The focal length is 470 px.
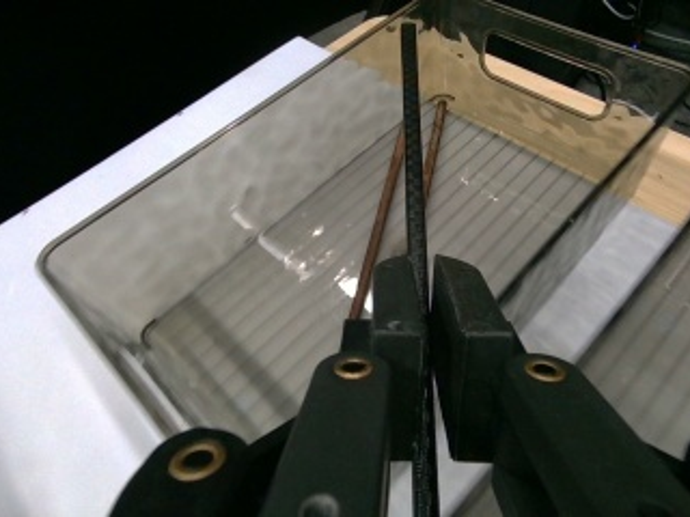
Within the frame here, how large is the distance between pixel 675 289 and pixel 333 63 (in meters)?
0.211

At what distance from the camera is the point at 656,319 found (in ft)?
0.702

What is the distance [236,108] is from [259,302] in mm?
174

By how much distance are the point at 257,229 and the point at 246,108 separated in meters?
0.125

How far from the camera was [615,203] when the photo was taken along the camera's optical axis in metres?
0.218

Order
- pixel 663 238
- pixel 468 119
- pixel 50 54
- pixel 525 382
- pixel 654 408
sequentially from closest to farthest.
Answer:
pixel 525 382 < pixel 654 408 < pixel 663 238 < pixel 468 119 < pixel 50 54

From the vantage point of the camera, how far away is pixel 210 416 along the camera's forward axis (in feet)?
0.742

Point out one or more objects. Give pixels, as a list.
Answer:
- black chopstick (410, 138)

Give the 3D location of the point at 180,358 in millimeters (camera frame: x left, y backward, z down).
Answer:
(84, -246, 52)

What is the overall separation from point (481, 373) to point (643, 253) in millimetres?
213

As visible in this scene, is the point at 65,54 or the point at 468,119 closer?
the point at 468,119

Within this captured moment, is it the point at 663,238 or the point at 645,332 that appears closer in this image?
the point at 645,332

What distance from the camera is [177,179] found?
225mm

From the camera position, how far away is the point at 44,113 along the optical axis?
0.414 meters

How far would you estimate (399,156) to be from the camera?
29.9 cm

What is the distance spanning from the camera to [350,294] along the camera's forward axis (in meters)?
0.251

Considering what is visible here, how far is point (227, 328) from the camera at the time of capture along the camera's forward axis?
0.251 m

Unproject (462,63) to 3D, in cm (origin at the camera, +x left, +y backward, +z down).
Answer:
(-7.6, -29.8, -12.6)
